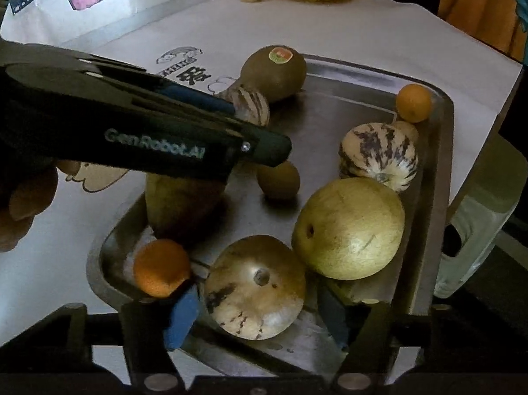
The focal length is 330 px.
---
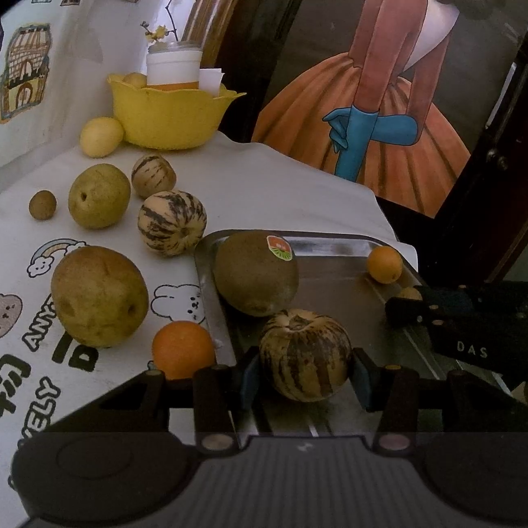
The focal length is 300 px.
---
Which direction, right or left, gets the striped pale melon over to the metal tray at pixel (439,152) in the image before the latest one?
Right

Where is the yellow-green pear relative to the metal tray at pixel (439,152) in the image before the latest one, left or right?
Left

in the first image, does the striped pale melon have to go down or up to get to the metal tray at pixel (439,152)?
Up

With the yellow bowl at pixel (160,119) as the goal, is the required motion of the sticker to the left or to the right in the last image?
Left

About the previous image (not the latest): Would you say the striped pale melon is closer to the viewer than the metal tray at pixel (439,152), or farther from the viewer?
Closer

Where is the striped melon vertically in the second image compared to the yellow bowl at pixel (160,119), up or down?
Down

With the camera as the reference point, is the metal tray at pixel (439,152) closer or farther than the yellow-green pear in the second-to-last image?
Farther

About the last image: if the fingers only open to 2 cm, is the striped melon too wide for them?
Yes

